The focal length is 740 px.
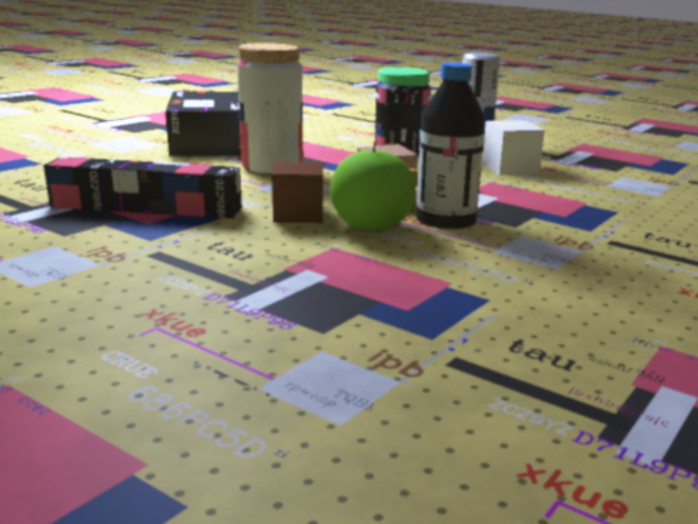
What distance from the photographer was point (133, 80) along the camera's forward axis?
1549mm

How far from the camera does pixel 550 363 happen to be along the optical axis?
0.491 meters

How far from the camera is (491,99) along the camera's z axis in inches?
40.88

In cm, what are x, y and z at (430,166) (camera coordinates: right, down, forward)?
(8.2, -9.5, 73.1)

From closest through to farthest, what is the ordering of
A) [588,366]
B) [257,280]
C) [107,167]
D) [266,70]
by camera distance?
1. [588,366]
2. [257,280]
3. [107,167]
4. [266,70]

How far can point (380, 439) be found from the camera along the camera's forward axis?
412 mm

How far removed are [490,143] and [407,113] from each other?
0.117 m

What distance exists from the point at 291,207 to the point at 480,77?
1.371 ft

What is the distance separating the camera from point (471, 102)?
2.335ft

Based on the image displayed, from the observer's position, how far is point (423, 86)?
983 mm

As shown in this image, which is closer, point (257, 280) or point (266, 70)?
point (257, 280)

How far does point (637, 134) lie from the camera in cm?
121.4

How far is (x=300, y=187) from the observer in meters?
0.741

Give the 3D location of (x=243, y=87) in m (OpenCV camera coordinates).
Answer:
(-0.121, -0.203, 0.882)

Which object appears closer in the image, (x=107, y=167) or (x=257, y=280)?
(x=257, y=280)

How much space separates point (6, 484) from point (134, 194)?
1.401 feet

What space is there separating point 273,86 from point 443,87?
0.236 m
